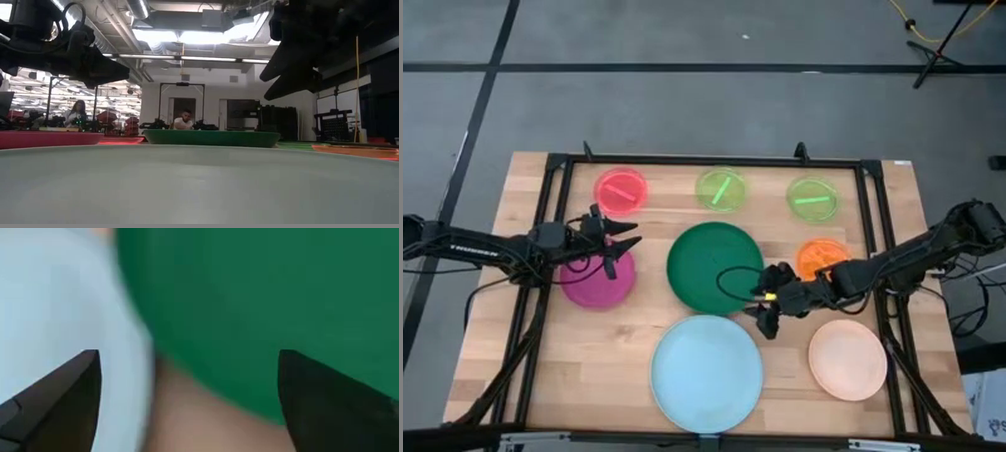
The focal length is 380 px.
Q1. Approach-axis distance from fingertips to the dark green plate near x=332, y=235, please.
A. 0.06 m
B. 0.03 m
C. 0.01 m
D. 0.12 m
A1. D.

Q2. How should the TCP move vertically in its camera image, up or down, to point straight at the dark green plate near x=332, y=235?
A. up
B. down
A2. A.

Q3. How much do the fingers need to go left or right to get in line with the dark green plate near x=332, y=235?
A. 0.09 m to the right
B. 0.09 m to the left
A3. A.

